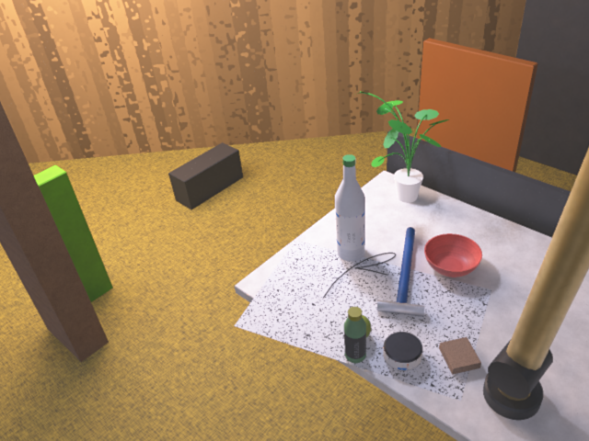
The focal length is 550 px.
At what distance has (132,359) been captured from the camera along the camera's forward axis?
2.466 m

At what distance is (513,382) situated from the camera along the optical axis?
40.46 inches

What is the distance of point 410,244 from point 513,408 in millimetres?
516

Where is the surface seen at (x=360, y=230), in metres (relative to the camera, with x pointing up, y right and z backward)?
(-0.025, 0.169, -1.415)

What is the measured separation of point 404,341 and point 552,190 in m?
0.603

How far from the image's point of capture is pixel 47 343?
2.582 m

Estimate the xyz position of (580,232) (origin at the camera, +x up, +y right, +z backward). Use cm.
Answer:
(-1.8, 40.9, -78.5)

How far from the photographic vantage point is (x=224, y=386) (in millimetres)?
2318

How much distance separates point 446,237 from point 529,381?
514mm

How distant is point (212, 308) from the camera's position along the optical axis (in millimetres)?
2668

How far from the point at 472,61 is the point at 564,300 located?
5.398 ft

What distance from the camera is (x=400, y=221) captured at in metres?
1.585

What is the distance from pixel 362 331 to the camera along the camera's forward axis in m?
1.158

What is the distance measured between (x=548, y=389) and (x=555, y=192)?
54.8 centimetres

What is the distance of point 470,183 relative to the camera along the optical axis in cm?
161.7

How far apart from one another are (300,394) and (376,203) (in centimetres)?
99.1

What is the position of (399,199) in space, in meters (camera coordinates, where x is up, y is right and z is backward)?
(0.062, 0.317, -1.660)

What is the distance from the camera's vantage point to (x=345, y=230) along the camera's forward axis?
140.9cm
